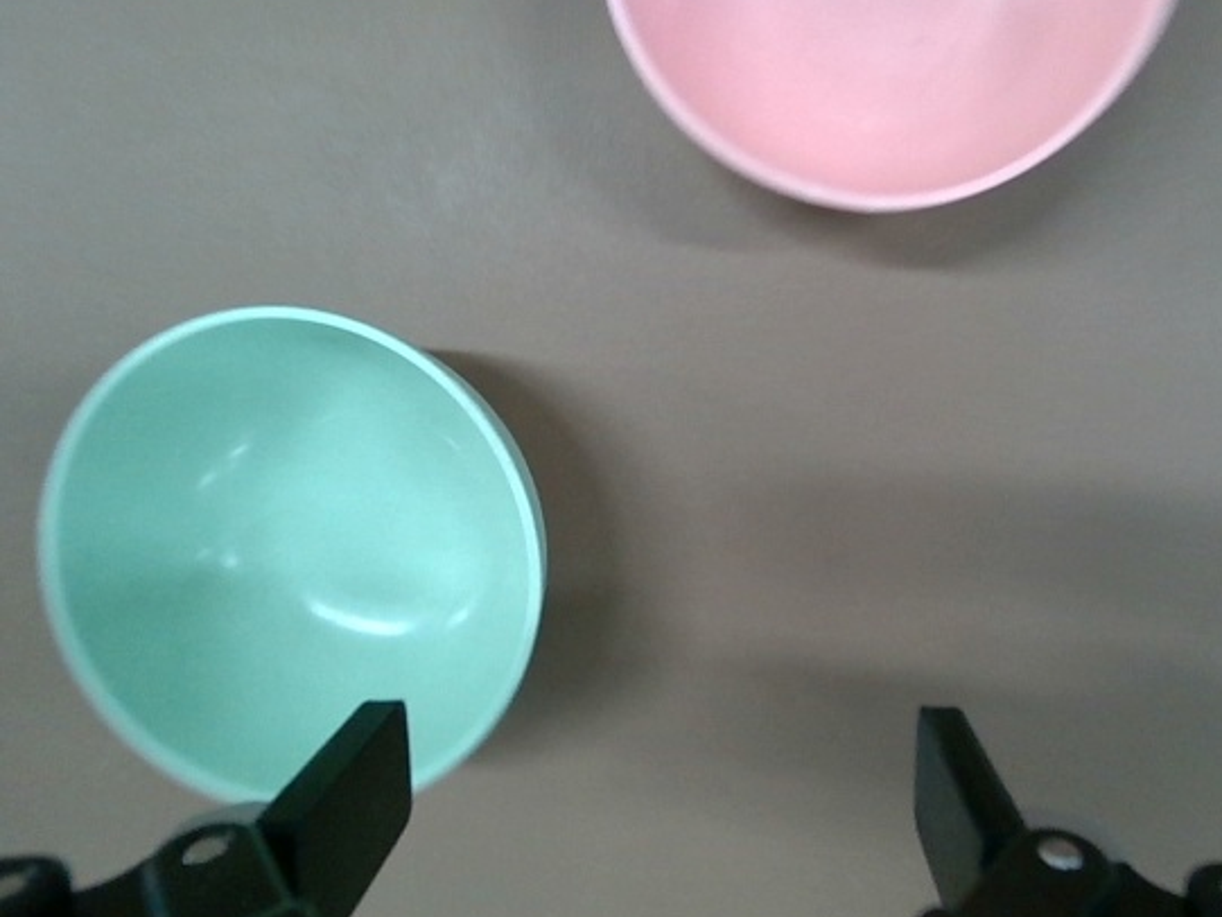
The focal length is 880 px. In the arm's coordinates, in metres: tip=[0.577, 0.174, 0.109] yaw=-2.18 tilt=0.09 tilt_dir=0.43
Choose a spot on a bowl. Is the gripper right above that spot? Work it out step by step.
Bowl: at (875, 37)
Going straight down, the gripper lands at: (718, 574)
Gap right in the picture ≈ 0.047 m
Gap up in the picture ≈ 0.157 m
Picture right, in the arm's axes = (cos(yaw), sin(yaw)) = (cos(-2.18), sin(-2.18)) = (-0.572, -0.820)
Picture up, in the arm's axes = (-sin(yaw), cos(yaw)) = (0.820, -0.572)
Move = gap right * picture right + gap up * picture up = 0.047 * (-0.572, -0.820) + 0.157 * (0.820, -0.572) = (0.102, -0.128) m
Target = tip + move = (0.577, 0.174) + (0.102, -0.128) = (0.679, 0.046) m
Distance to move = sqrt(0.102^2 + (-0.128)^2) = 0.164 m
Lined up (within 0.02 m)? 0.164 >= 0.02, so no
